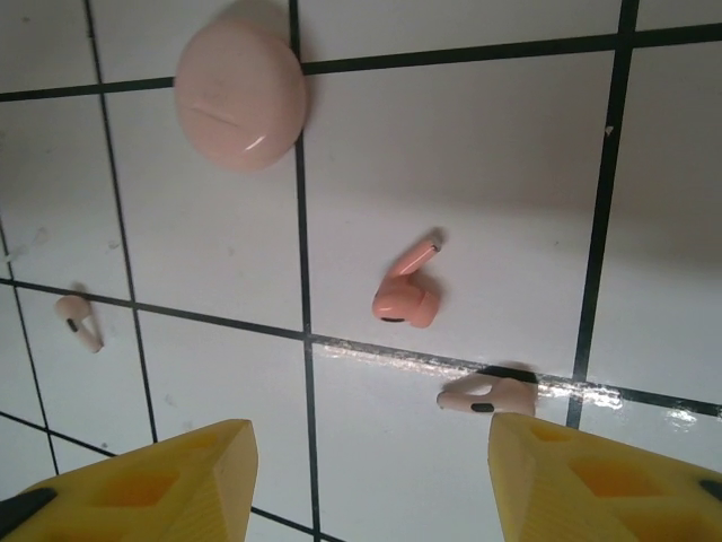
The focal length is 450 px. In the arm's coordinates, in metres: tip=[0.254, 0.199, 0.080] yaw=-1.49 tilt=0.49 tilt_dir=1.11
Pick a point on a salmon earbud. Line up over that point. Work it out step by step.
Salmon earbud: pixel (406, 294)
Going straight down, the gripper lands at: (453, 333)
Offset right in the image ≈ -0.013 m
Offset up in the image ≈ 0.016 m
Image right, in the arm's axes = (cos(yaw), sin(yaw)) = (cos(-1.49), sin(-1.49)) = (0.081, -0.997)
Image up, in the arm's axes = (-sin(yaw), cos(yaw)) = (0.997, 0.081)
Move = offset right × image right + offset up × image up = -0.013 × (0.081, -0.997) + 0.016 × (0.997, 0.081) = (0.015, 0.014) m
Target = tip + move = (0.254, 0.199) + (0.015, 0.014) = (0.269, 0.213) m
Distance to move = √(0.015² + 0.014²) = 0.021 m
Already lined up (within 0.02 m)? 0.021 ≥ 0.02, so no
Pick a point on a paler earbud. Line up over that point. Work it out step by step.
Paler earbud: pixel (485, 395)
Going straight down, the gripper lands at: (453, 333)
Offset right in the image ≈ 0.013 m
Offset up in the image ≈ -0.018 m
Image right, in the arm's axes = (cos(yaw), sin(yaw)) = (cos(-1.49), sin(-1.49)) = (0.081, -0.997)
Image up, in the arm's axes = (-sin(yaw), cos(yaw)) = (0.997, 0.081)
Move = offset right × image right + offset up × image up = 0.013 × (0.081, -0.997) + (-0.018) × (0.997, 0.081) = (-0.017, -0.014) m
Target = tip + move = (0.254, 0.199) + (-0.017, -0.014) = (0.237, 0.185) m
Distance to move = √((-0.017)² + (-0.014)²) = 0.022 m
Already lined up (within 0.02 m)? 0.022 ≥ 0.02, so no
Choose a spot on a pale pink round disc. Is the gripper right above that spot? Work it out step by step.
Pale pink round disc: pixel (239, 93)
Going straight down, the gripper lands at: (453, 333)
Offset right in the image ≈ -0.065 m
Offset up in the image ≈ 0.081 m
Image right, in the arm's axes = (cos(yaw), sin(yaw)) = (cos(-1.49), sin(-1.49)) = (0.081, -0.997)
Image up, in the arm's axes = (-sin(yaw), cos(yaw)) = (0.997, 0.081)
Move = offset right × image right + offset up × image up = -0.065 × (0.081, -0.997) + 0.081 × (0.997, 0.081) = (0.075, 0.071) m
Target = tip + move = (0.254, 0.199) + (0.075, 0.071) = (0.329, 0.270) m
Distance to move = √(0.075² + 0.071²) = 0.103 m
Lined up (within 0.02 m)? 0.103 ≥ 0.02, so no
